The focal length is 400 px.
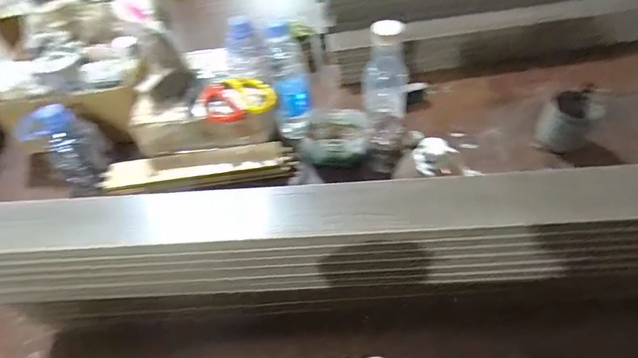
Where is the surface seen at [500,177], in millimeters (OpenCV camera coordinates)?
(195, -1, 428)

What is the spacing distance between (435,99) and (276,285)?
0.503m

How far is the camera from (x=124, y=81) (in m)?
0.666

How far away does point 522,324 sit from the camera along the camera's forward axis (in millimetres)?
476

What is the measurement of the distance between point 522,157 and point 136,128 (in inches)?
25.92

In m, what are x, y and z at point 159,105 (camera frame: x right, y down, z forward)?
(-0.269, -0.124, 0.677)

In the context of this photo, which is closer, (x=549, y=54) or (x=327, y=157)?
(x=327, y=157)

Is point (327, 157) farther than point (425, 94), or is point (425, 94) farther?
point (425, 94)

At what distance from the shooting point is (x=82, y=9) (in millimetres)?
849

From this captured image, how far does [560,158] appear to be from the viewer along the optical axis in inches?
25.69

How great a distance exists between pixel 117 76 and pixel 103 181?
7.03 inches

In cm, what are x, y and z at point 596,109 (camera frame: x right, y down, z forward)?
(44.5, -11.2, 64.1)

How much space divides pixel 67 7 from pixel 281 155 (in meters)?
0.583

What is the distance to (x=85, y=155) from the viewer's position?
0.657m

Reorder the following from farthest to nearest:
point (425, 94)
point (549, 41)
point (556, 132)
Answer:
point (549, 41), point (425, 94), point (556, 132)

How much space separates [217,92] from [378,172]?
29.7 centimetres

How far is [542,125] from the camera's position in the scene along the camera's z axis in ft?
2.166

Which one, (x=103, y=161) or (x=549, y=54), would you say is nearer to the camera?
(x=103, y=161)

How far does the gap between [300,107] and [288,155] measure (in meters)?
0.085

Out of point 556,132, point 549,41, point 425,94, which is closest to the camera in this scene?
point 556,132

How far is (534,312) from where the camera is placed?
18.35 inches

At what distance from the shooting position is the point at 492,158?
2.310ft

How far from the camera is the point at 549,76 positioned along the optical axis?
0.903 m
